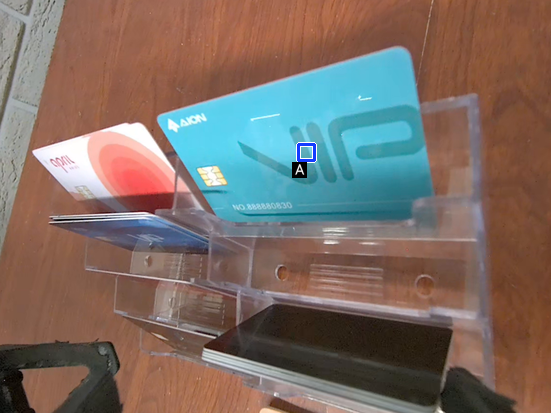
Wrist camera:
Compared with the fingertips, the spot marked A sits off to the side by 0.010 m to the right.
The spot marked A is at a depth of 0.100 m.
